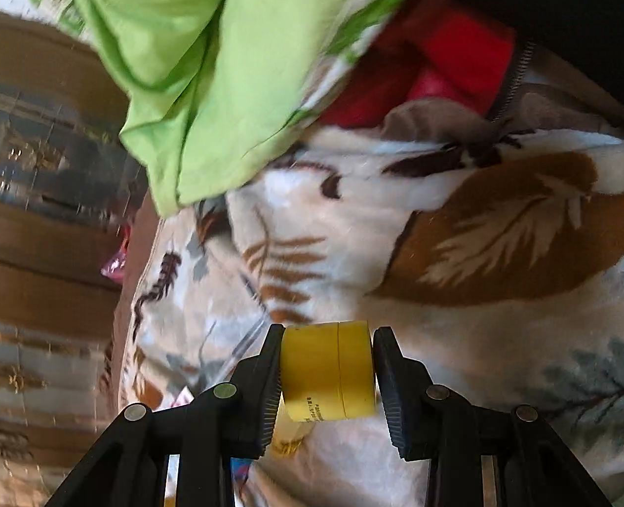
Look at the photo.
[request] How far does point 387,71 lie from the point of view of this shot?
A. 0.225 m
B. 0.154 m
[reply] B
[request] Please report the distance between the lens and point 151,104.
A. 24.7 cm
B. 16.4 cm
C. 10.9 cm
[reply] A
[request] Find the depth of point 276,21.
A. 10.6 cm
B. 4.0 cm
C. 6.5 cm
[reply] A
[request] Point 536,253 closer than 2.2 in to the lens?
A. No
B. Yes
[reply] A
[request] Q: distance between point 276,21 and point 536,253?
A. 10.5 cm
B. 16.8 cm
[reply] B
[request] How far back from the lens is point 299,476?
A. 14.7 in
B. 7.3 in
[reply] B
